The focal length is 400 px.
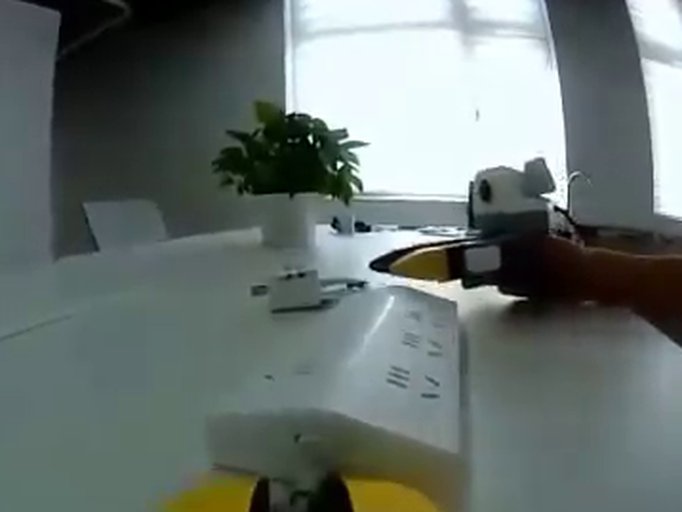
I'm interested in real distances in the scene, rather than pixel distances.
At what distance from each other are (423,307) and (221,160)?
34.40 inches

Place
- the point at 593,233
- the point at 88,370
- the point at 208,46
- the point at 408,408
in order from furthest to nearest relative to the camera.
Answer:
the point at 208,46
the point at 593,233
the point at 88,370
the point at 408,408

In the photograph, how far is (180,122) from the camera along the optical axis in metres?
2.55

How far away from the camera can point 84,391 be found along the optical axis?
0.19m

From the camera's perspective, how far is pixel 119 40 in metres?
2.58

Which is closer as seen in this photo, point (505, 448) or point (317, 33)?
point (505, 448)

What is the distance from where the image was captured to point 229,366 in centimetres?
23.9

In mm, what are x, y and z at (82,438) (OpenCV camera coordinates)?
(-116, 82, 142)

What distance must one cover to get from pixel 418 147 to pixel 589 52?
1340 mm

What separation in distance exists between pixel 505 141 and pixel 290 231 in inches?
69.57

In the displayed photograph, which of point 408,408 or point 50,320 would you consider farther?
point 50,320

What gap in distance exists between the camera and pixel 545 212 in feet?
1.16

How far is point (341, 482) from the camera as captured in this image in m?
0.10

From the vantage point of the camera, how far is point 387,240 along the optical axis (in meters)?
1.09

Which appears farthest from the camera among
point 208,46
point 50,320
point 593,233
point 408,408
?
point 208,46

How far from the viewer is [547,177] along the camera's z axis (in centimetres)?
35.5

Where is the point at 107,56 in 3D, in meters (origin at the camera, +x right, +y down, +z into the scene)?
(-1.846, -1.717, 2.623)

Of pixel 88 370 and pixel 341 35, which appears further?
pixel 341 35

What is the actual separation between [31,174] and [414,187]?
2452mm

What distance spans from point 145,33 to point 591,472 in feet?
11.21

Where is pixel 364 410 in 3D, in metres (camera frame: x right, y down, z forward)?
(0.008, 0.045, 0.113)

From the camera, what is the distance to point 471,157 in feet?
7.36

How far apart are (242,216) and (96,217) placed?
136.3 centimetres
